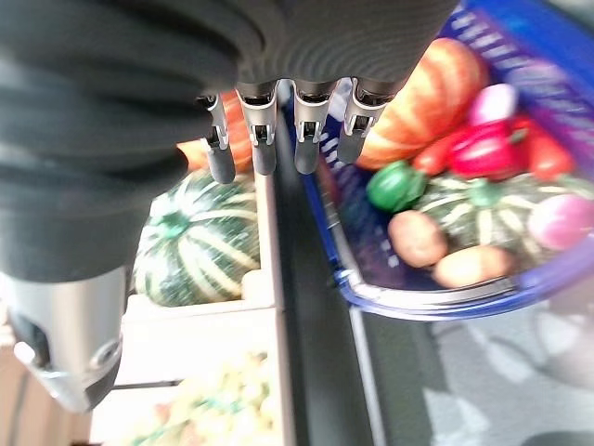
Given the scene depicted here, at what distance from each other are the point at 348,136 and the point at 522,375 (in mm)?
612

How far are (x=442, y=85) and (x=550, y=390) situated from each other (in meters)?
0.53

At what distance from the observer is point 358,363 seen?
0.69m

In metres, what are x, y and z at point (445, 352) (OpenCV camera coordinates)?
(0.336, 0.237, 0.611)

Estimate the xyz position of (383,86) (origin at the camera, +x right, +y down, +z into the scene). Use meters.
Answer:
(0.035, -0.052, 0.101)

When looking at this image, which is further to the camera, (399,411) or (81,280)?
(399,411)

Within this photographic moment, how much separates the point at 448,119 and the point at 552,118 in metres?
0.12

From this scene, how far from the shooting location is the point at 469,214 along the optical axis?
0.44m

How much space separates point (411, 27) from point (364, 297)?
0.953 ft

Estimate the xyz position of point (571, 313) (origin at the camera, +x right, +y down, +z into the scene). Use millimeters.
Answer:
(486, 126, 490)

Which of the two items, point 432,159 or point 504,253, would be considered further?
point 432,159

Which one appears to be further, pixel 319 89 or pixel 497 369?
pixel 497 369

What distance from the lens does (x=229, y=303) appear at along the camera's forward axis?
330 millimetres

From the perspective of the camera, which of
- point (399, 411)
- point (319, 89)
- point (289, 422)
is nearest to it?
point (319, 89)

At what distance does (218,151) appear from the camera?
139mm

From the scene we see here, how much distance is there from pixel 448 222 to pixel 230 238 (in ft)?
1.08

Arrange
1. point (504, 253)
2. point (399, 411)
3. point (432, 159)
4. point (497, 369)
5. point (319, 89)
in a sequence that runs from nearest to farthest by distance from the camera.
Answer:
point (319, 89), point (504, 253), point (432, 159), point (497, 369), point (399, 411)

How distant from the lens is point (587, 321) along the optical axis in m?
0.47

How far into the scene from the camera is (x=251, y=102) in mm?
122

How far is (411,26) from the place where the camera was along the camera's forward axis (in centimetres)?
7.0

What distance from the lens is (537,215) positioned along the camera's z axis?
14.74 inches

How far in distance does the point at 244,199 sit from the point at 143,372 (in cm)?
30.0

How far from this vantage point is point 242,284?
1.198 feet
